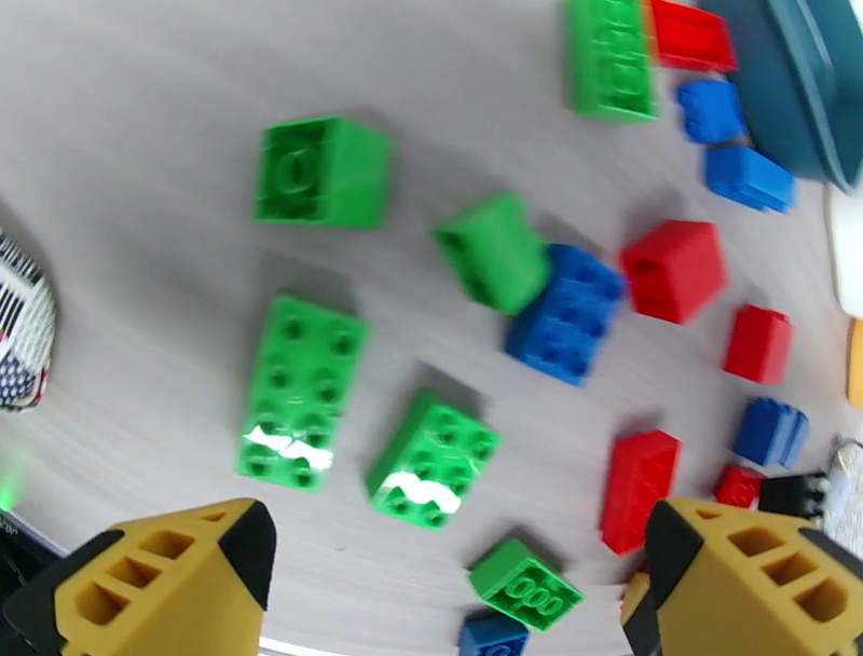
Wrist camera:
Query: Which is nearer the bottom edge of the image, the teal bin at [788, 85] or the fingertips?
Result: The fingertips.
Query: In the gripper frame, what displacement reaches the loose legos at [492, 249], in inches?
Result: Right: 0.5 in, then up: 1.5 in, then forward: 3.1 in.
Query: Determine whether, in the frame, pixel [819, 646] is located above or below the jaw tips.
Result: Below.
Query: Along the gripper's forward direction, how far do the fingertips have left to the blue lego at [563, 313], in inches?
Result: 3.6 in.
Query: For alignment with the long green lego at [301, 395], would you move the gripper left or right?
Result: Left.
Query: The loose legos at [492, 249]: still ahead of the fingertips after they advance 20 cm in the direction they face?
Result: No.
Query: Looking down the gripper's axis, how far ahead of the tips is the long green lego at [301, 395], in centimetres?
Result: 5.4 cm.
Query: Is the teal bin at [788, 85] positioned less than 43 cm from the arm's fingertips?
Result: Yes.
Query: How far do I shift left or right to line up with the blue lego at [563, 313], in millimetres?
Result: Right: 43 mm.
